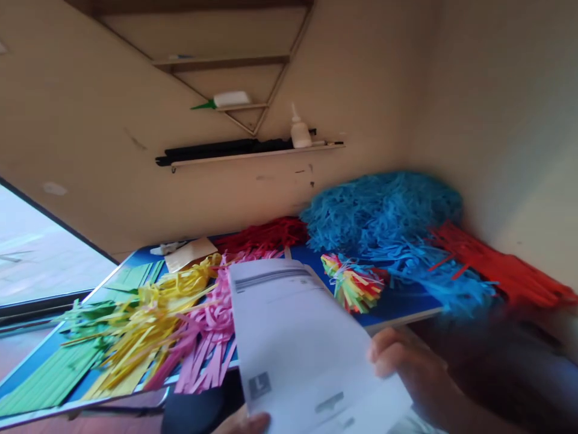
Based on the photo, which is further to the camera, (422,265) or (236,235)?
(236,235)

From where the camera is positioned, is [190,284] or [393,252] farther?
[190,284]

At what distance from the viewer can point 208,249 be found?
748 mm

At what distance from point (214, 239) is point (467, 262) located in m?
0.868

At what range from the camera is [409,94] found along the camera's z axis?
1.814 feet

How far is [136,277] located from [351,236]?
73.1 cm

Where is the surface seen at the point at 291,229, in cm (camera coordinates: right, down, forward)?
(1.6, 6.6, 76.3)

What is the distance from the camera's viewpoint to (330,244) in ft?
2.113

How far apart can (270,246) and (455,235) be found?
62.9 cm

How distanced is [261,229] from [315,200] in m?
0.276

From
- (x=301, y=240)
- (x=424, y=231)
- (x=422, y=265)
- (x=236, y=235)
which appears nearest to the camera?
(x=422, y=265)

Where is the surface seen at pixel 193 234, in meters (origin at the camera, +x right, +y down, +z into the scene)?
(-0.396, 0.101, 0.893)

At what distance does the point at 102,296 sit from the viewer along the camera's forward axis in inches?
26.38

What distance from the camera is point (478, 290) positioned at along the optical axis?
14.51 inches

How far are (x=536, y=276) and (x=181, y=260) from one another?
1.020 meters

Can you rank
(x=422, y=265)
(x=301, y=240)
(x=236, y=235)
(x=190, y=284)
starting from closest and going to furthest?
1. (x=422, y=265)
2. (x=190, y=284)
3. (x=301, y=240)
4. (x=236, y=235)

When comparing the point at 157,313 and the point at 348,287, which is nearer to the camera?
the point at 348,287

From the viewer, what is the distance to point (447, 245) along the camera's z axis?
516mm

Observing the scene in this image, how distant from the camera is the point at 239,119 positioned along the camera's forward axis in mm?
620

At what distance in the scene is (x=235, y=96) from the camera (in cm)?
53.4

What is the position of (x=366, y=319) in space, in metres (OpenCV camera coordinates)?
(0.168, 0.297, 0.390)

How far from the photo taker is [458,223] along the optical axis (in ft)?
1.806

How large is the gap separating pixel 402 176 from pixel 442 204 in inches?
7.29
